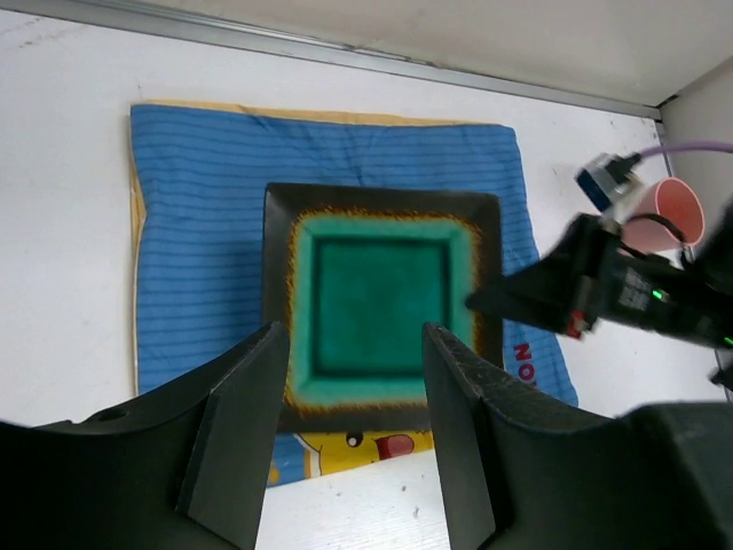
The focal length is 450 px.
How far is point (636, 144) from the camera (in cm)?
74.1
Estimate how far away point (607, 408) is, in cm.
58.8
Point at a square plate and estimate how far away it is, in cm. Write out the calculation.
Pixel: (368, 264)
Endpoints: (380, 190), (384, 429)
Apparent size = √((384 - 380)² + (429 - 190)²) = 239 px
True size ≈ 20.1 cm
Distance = focal length × true size / apparent size = 450 × 20.1 / 239 = 37.8 cm
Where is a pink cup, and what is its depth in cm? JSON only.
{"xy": [670, 199], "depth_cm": 56.0}
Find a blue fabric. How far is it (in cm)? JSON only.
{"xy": [207, 163], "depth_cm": 44.1}
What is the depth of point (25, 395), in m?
0.35
